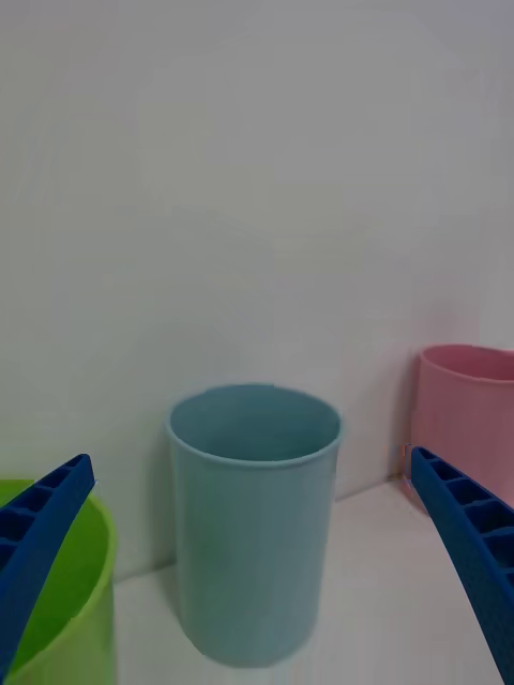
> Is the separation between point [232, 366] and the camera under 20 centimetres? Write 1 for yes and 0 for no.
0
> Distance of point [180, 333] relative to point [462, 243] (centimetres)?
About 44 centimetres.
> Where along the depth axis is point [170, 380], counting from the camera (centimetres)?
Looks like 44 centimetres.
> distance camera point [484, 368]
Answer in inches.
The depth is 25 inches.
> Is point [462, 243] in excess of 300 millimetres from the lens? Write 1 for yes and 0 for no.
1
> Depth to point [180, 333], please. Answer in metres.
Roughly 0.44 metres from the viewpoint.
